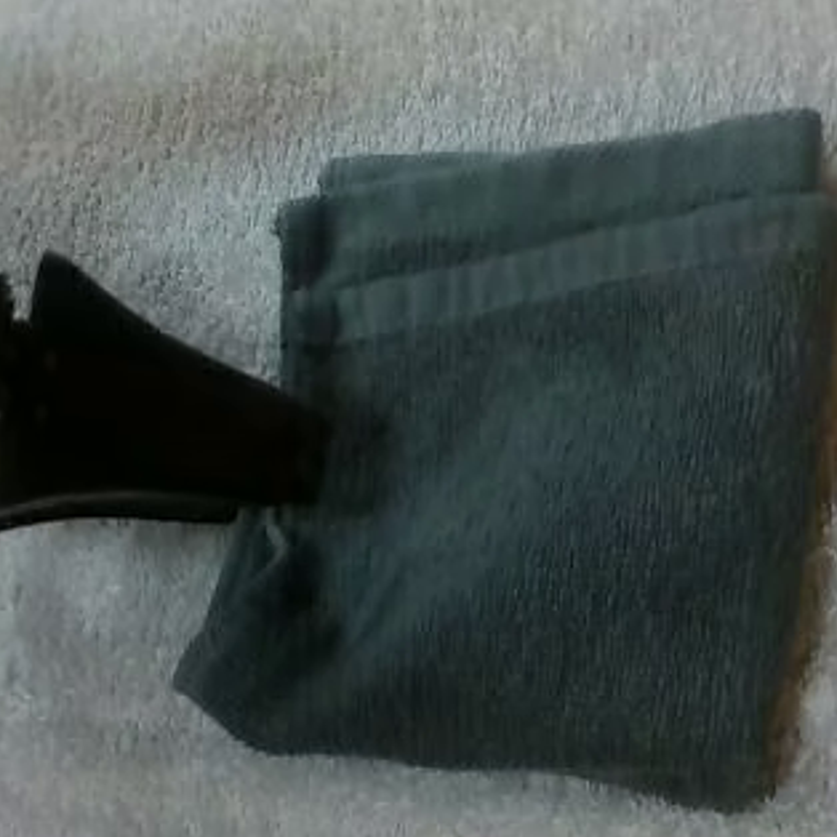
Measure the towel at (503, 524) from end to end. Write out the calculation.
Real size ~ 14.0 cm
Endpoints: (473, 765), (550, 154)
Size in the image = sqrt((550 - 473)**2 + (765 - 154)**2) = 616 px
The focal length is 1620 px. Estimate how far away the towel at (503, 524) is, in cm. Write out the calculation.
Depth = focal length * real size / size in the image = 1620 * 14.0 / 616 = 36.8 cm
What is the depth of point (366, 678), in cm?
37.0
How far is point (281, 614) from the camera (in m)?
0.383
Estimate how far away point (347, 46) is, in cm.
41.4
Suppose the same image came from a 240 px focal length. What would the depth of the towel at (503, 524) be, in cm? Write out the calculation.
Depth = focal length * real size / size in the image = 240 * 14.0 / 616 = 5.5 cm
